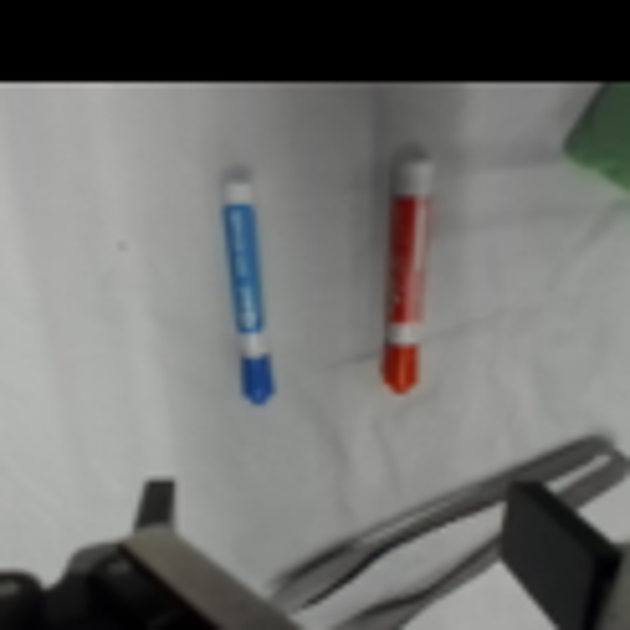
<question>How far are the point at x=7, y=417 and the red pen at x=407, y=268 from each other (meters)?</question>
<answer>0.260 meters</answer>
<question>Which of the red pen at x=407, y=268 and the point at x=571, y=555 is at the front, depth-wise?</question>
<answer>the point at x=571, y=555</answer>
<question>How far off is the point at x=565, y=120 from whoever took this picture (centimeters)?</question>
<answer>34.8 centimeters</answer>
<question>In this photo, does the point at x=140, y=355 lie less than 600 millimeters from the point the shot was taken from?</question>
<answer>yes</answer>
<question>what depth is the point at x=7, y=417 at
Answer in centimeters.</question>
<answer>37.1 centimeters</answer>
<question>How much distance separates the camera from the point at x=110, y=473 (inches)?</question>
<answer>15.0 inches</answer>
